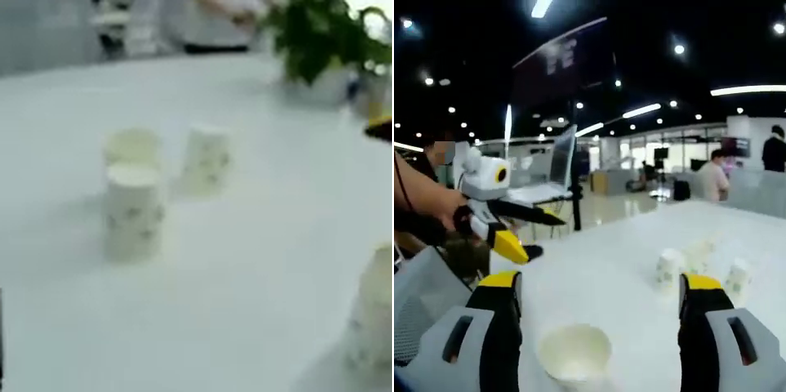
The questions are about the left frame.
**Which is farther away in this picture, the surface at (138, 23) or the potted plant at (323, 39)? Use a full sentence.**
Of the surface at (138, 23) and the potted plant at (323, 39), the more distant from the viewpoint is the surface at (138, 23).

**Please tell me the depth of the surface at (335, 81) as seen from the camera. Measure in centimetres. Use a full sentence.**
The scene depth at the surface at (335, 81) is 81.2 centimeters.

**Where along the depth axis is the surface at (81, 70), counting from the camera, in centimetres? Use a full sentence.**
Seen from the camera, the surface at (81, 70) lies at a depth of 101.4 centimeters.

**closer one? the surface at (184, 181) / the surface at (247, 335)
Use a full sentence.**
For the surface at (184, 181) versus the surface at (247, 335), closer to the camera is the surface at (247, 335).

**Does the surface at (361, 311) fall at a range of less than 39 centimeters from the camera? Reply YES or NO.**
YES

